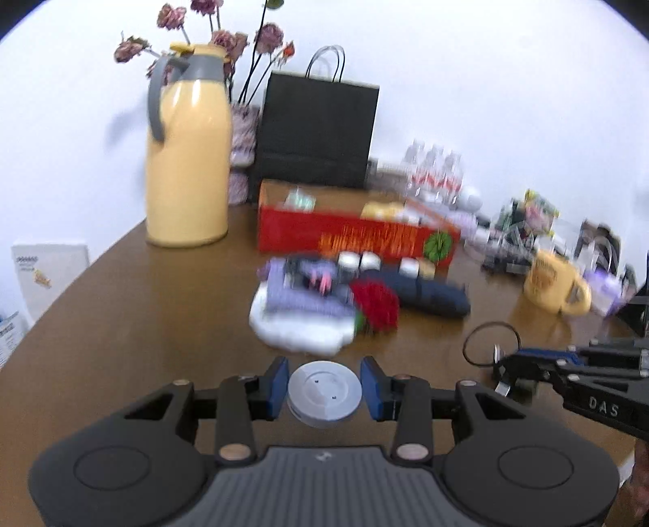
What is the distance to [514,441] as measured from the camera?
5.4 centimetres

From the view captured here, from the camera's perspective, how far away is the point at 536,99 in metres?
0.66

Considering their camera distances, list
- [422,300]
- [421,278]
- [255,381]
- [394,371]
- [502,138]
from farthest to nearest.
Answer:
[502,138] → [421,278] → [422,300] → [394,371] → [255,381]

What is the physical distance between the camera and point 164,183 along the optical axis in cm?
36.2

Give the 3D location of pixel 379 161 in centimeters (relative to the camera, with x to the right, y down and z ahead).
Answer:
(12.0, -28.6, 60.8)

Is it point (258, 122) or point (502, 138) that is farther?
point (502, 138)

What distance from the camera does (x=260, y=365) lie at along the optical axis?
231mm

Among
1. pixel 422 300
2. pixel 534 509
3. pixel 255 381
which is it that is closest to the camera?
pixel 534 509

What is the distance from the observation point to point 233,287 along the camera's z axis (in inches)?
13.02

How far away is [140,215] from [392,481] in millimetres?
889

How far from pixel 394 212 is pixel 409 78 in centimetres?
42.0

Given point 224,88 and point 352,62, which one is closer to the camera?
point 224,88

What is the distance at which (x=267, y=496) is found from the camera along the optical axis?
0.05m

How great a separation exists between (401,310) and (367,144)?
1.491 feet

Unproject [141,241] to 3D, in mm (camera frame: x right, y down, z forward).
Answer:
(-288, -81, 408)

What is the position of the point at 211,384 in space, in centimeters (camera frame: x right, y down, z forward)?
(-8.3, 6.7, 20.4)

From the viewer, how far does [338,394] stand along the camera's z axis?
0.14 metres

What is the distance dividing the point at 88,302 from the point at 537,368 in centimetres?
42.0

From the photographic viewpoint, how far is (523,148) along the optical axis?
2.473 feet

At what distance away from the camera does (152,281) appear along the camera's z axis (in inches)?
12.29

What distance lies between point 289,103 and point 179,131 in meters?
0.32

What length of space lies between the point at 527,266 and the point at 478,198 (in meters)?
0.33
